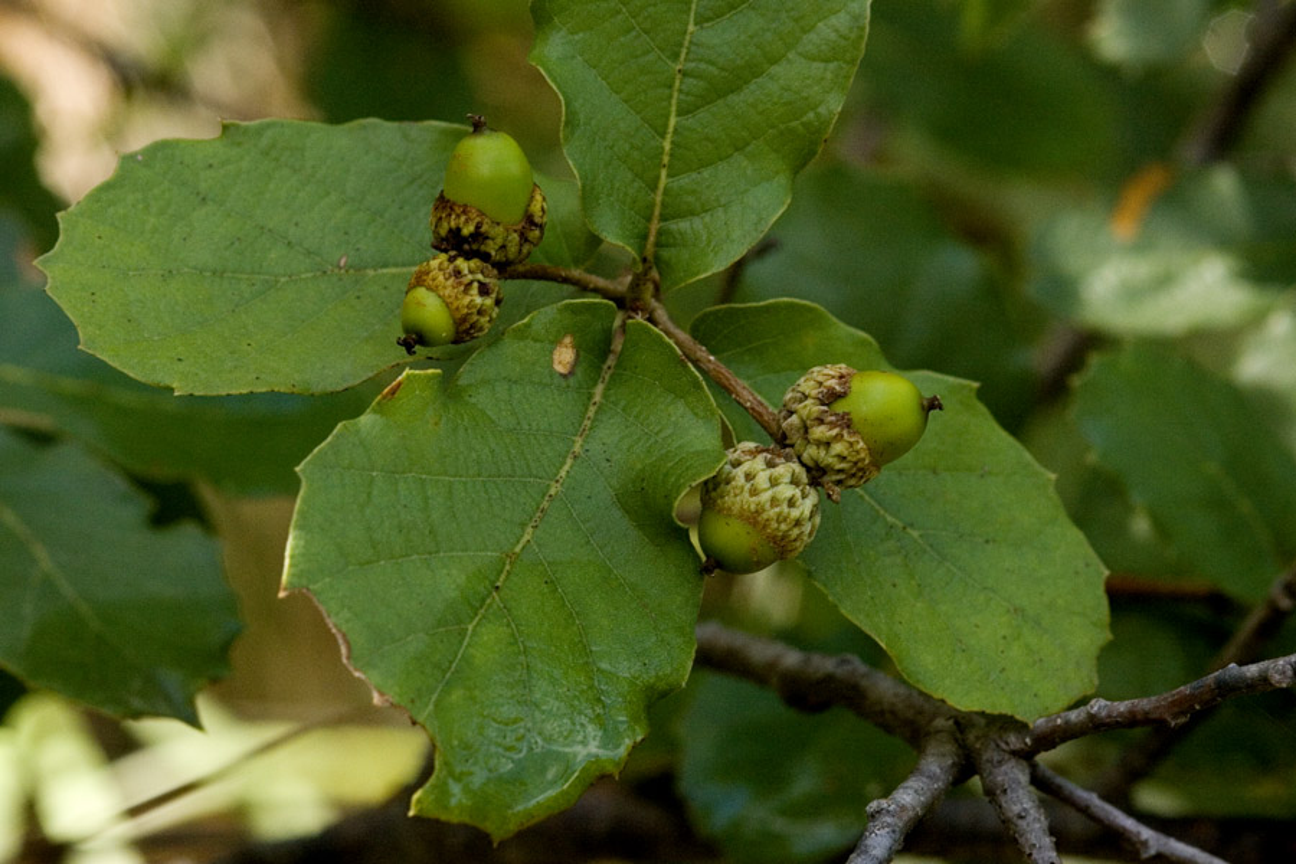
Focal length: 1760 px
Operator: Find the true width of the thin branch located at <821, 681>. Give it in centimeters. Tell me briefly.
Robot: The thin branch located at <821, 681> is roughly 0.7 cm across.
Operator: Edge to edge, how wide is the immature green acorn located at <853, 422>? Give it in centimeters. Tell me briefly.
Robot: The estimated width of the immature green acorn located at <853, 422> is 1.2 cm.
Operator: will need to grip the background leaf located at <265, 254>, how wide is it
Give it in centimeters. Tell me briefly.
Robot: The background leaf located at <265, 254> measures 2.8 cm across.
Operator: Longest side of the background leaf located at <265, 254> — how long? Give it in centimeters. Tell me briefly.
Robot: Along its longest axis, the background leaf located at <265, 254> measures 5.4 cm.
